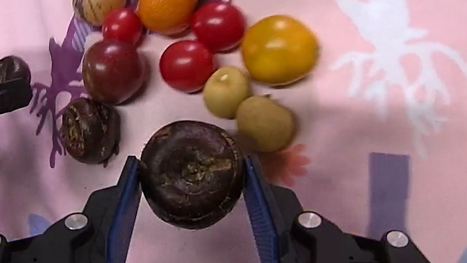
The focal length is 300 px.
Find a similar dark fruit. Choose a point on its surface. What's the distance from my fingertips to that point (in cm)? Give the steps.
Where the fingertips would meet: pixel (197, 171), depth ≈ 12.9 cm
Similar dark fruit: pixel (192, 180), depth ≈ 10.8 cm
Forward = object depth - fingertip depth = 10.8 - 12.9 = -2.1 cm
Right of the fingertips ≈ -0.2 cm
Down from the fingertips ≈ -0.3 cm
Distance = sqrt(forward^2 + right^2 + down^2) = sqrt((-2.1)^2 + (-0.2)^2 + (-0.3)^2) = 2.1 cm
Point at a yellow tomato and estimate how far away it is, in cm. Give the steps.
Position in the image: (279, 49)
Edges: (264, 18), (295, 81)
Span in the image = sqrt((295 - 264)^2 + (81 - 18)^2) = 70 px
Real span ≈ 3.6 cm
Depth = focal length * real span / span in the image = 300 * 3.6 / 70 = 15.4 cm
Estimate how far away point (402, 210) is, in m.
0.119
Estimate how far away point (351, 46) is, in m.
0.159
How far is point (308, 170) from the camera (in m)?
0.144
